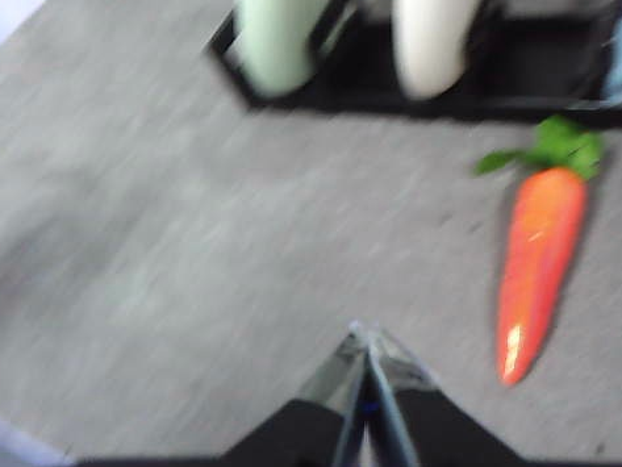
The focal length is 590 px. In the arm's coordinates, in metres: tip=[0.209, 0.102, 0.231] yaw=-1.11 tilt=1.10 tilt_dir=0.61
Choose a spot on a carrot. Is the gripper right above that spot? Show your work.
Carrot: pixel (538, 249)
Where the gripper would land: below the picture
Offset right in the picture ≈ 0.058 m
Offset up in the picture ≈ 0.159 m
Picture right, in the arm's axes = (cos(yaw), sin(yaw)) = (cos(-1.11), sin(-1.11)) = (0.445, -0.896)
Picture up, in the arm's axes = (-sin(yaw), cos(yaw)) = (0.896, 0.445)
Move = offset right × picture right + offset up × picture up = 0.058 × (0.445, -0.896) + 0.159 × (0.896, 0.445) = (0.168, 0.019) m
Target = tip + move = (0.209, 0.102) + (0.168, 0.019) = (0.377, 0.121) m
Distance to move = √(0.168² + 0.019²) = 0.169 m
Lined up (within 0.02 m)? 0.169 ≥ 0.02, so no
